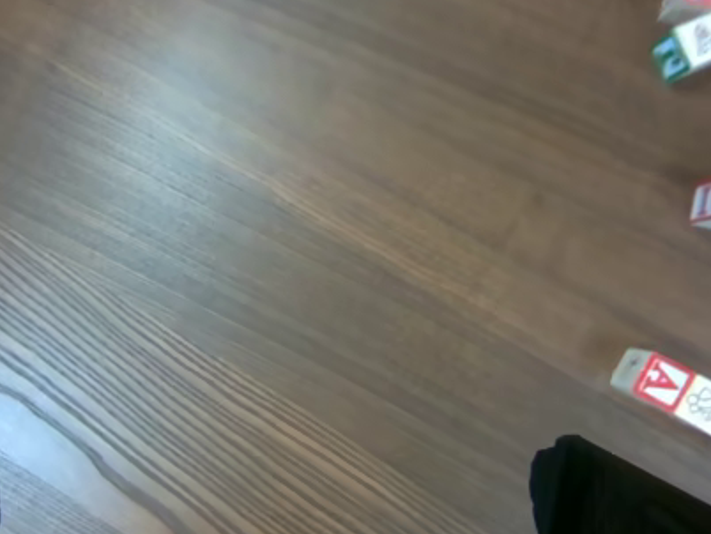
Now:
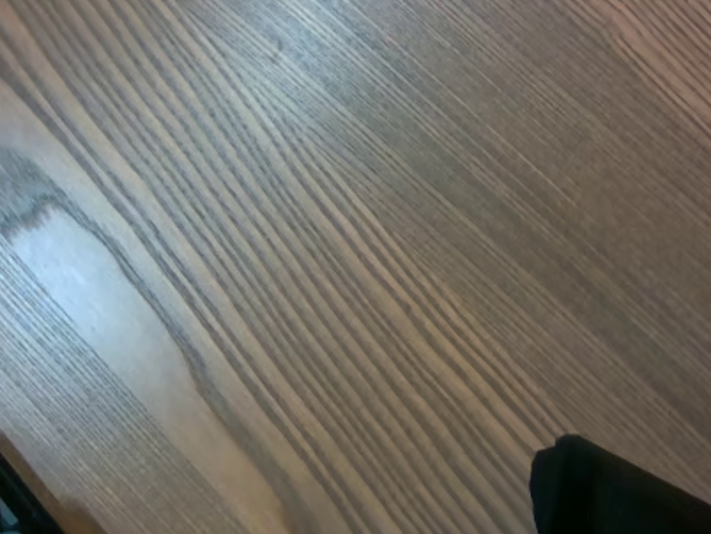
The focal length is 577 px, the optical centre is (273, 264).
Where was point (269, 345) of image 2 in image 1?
[137, 431]
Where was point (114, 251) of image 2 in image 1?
[23, 402]
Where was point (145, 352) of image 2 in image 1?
[61, 461]
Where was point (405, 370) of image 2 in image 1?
[222, 421]
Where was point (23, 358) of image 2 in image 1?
out of view
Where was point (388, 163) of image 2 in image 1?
[175, 300]
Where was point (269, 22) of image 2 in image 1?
[84, 235]
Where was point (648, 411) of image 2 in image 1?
[361, 401]
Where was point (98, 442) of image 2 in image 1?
[44, 533]
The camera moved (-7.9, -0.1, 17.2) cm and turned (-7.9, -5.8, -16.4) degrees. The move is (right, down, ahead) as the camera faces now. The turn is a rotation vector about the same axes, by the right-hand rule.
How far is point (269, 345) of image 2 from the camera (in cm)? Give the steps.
Same point in image 1: (137, 431)
Lens distortion: small
Without the rotation = (137, 431) rotated by (7.9, 5.8, 16.4) degrees = (171, 311)
Disparity in x = 171 - 269 = -98 px
Pixels from centre = 171 - 273 = -102 px
Depth = (focal length * move right - pixels from centre * move ahead) / disparity = (577 * (-7.9) - (-102) * 17.2) / (-98) = (-4558.3 - (-1754.4)) / (-98) = -2803.9 / (-98) = 28.6 cm
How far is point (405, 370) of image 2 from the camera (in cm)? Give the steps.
Same point in image 1: (222, 421)
Lens distortion: small
Without the rotation = (222, 421) rotated by (7.9, 5.8, 16.4) degrees = (251, 327)
Disparity in x = 251 - 405 = -154 px
Pixels from centre = 251 - 273 = -22 px
Depth = (focal length * move right - pixels from centre * move ahead) / disparity = (577 * (-7.9) - (-22) * 17.2) / (-154) = (-4558.3 - (-378.4)) / (-154) = -4179.9 / (-154) = 27.1 cm
